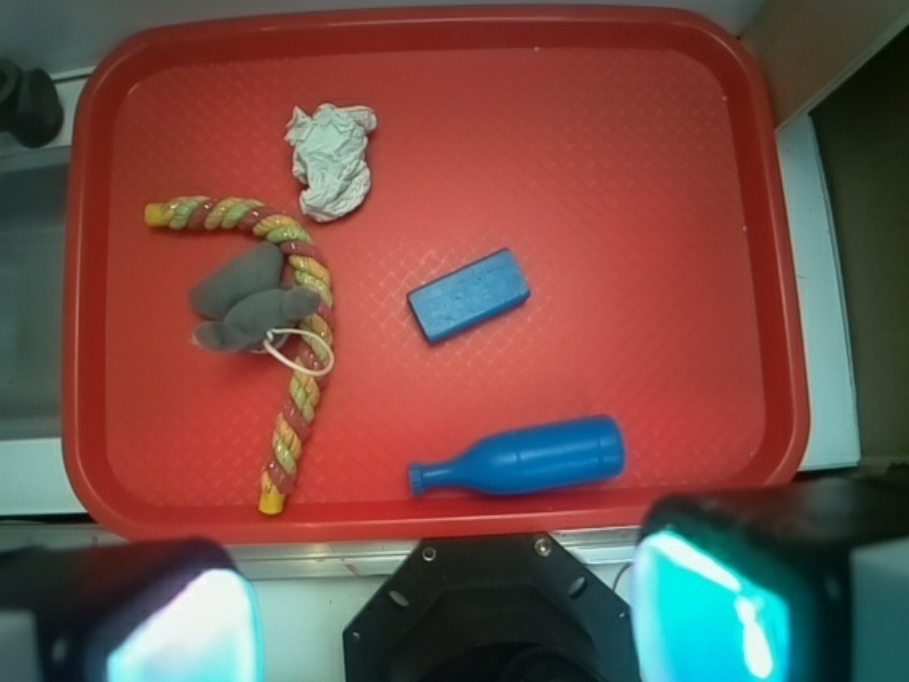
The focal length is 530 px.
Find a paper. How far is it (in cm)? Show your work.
Location: (327, 140)
Edge pixels: (326, 222), (332, 105)
Size in pixels = √((332 - 326)² + (222 - 105)²) = 117 px
Real size ≈ 6.5 cm
Distance from the camera = focal length × real size / size in pixels = 530 × 6.5 / 117 = 29.4 cm
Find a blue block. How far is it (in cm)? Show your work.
Location: (487, 287)
Edge pixels: (418, 319), (520, 273)
Size in pixels = √((520 - 418)² + (319 - 273)²) = 112 px
Real size ≈ 6.0 cm
Distance from the camera = focal length × real size / size in pixels = 530 × 6.0 / 112 = 28.4 cm
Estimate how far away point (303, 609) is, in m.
0.28
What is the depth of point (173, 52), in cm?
29.6
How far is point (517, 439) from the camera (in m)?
0.27
